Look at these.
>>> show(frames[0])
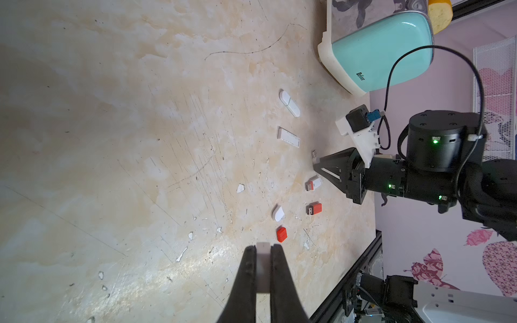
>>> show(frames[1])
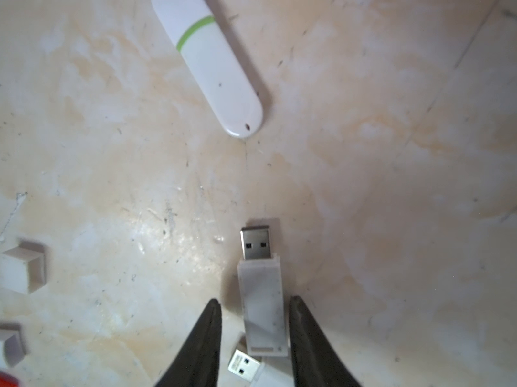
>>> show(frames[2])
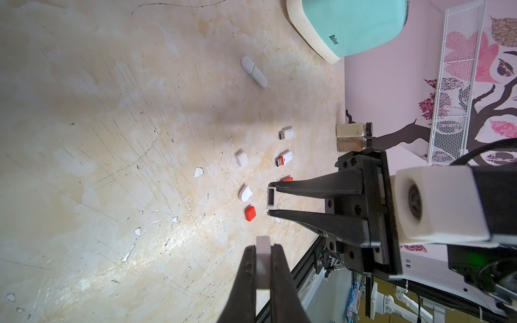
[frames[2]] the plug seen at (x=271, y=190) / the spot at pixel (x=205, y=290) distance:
0.171 m
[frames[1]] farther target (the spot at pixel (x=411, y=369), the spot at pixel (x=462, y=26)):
The spot at pixel (x=411, y=369)
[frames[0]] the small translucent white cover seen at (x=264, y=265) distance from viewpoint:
0.079 m
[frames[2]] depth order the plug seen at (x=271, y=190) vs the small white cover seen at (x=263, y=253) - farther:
The plug
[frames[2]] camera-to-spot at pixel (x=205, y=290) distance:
0.235 m
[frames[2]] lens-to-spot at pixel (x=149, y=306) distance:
0.183 m
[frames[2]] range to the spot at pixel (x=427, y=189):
0.096 m
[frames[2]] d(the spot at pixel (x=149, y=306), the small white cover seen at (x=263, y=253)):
0.181 m
